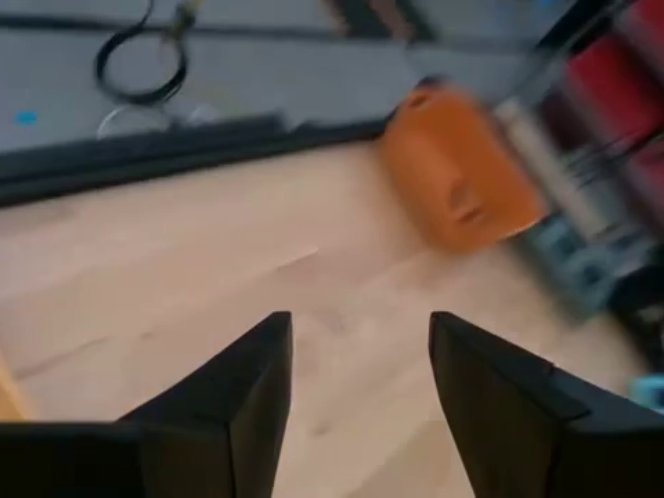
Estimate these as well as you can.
what is distance of the orange bin at (x=457, y=166) to the camera
Answer in millimeters.
625 mm
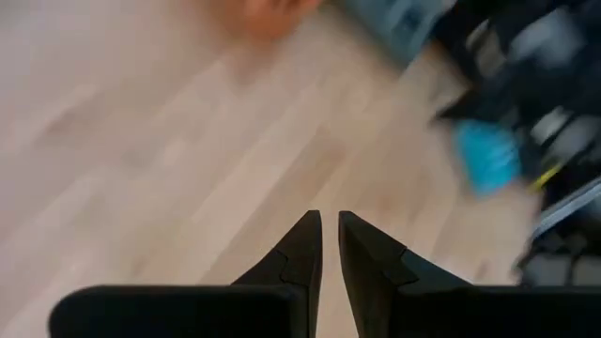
what is distance of point (x=62, y=198) to the camera
Answer in millimeters.
250 mm
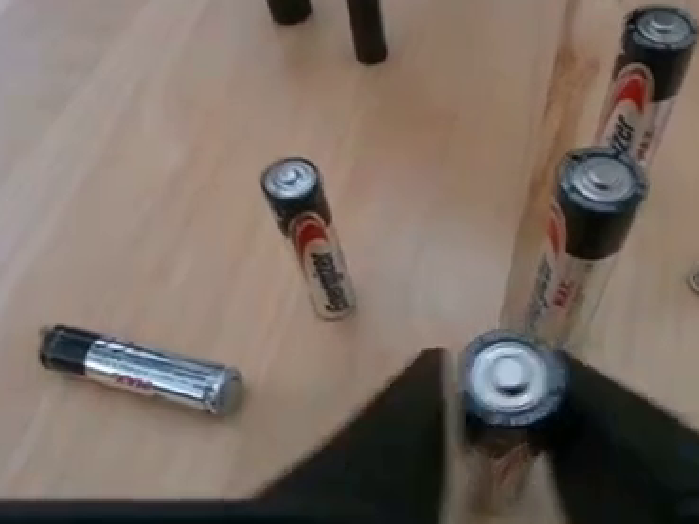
what is distance of point (x=91, y=127) to the camera
Answer in millimeters.
189 mm
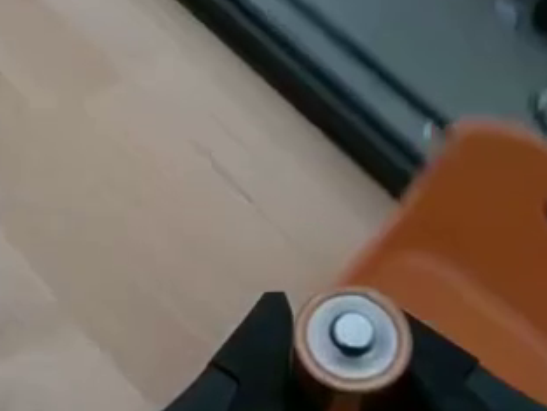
what is distance of point (x=378, y=39) to the camera
Answer in millimeters.
1812 mm
